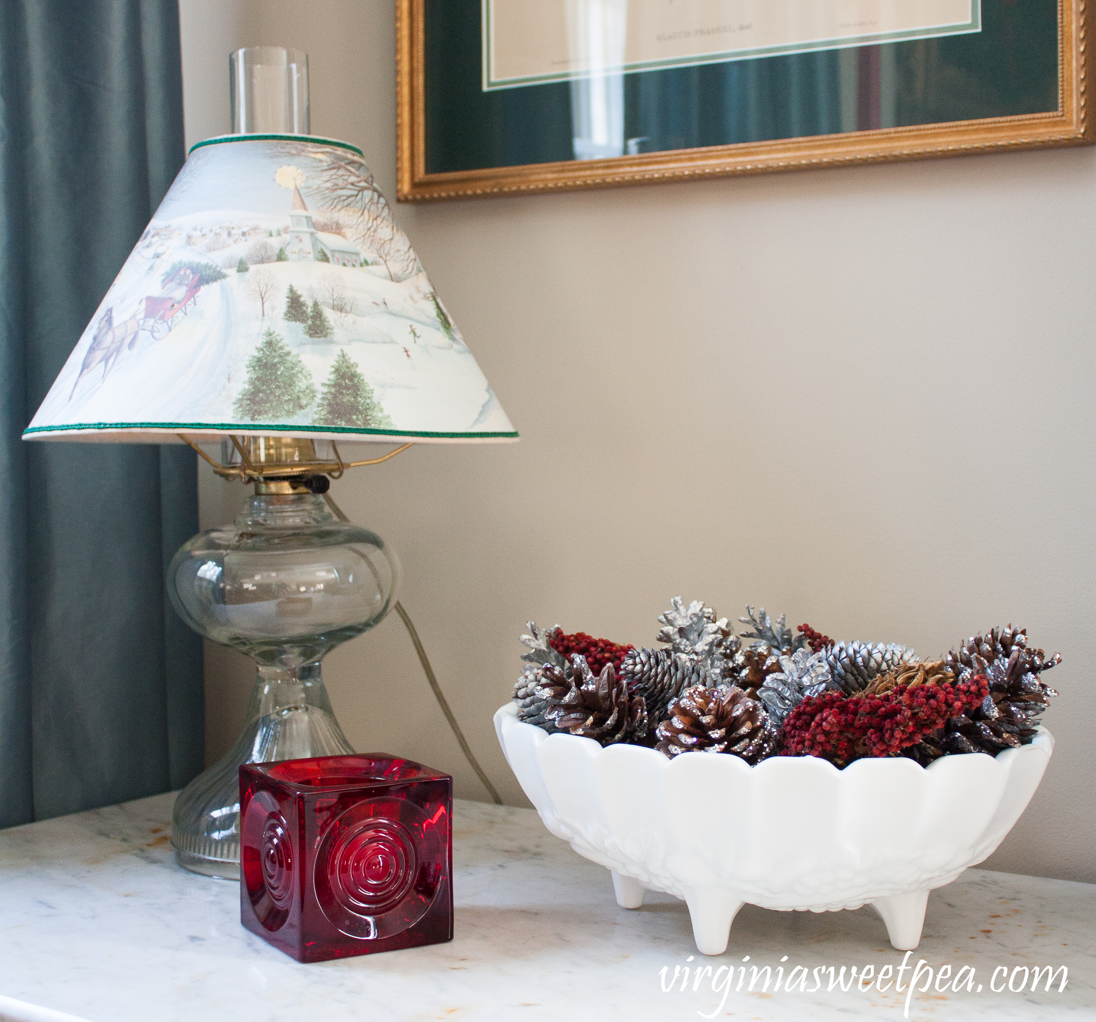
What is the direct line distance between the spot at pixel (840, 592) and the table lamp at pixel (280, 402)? 408 millimeters
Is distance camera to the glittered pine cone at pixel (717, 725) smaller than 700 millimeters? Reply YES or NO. NO
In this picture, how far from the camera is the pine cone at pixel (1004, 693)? 898 millimeters
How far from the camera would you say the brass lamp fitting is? 1074 millimeters
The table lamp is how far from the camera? 925 millimeters
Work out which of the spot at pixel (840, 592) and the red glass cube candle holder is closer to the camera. the red glass cube candle holder
